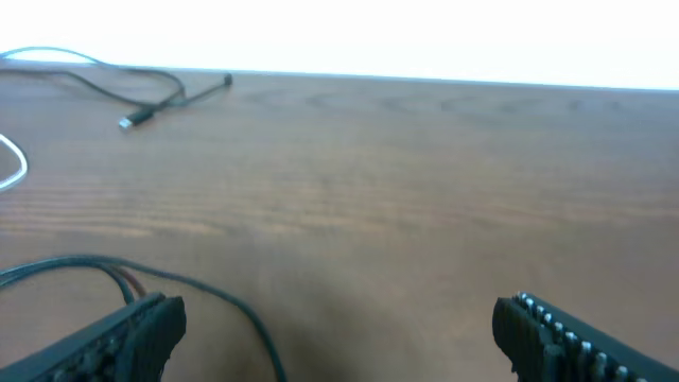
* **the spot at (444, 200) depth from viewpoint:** 37.2 cm
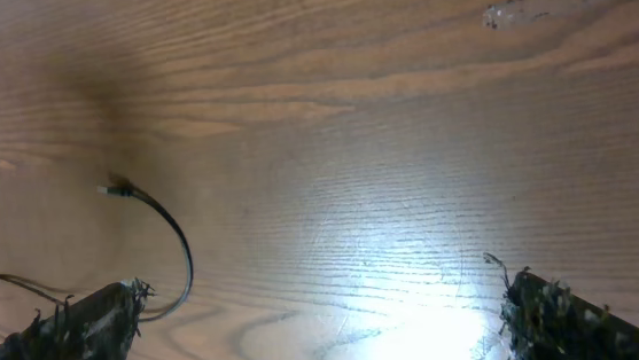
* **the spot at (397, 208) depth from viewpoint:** 29.7 cm
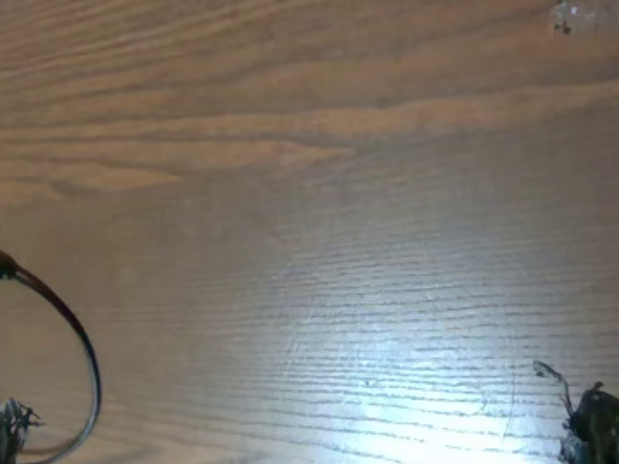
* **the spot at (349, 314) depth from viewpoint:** 31.2 cm
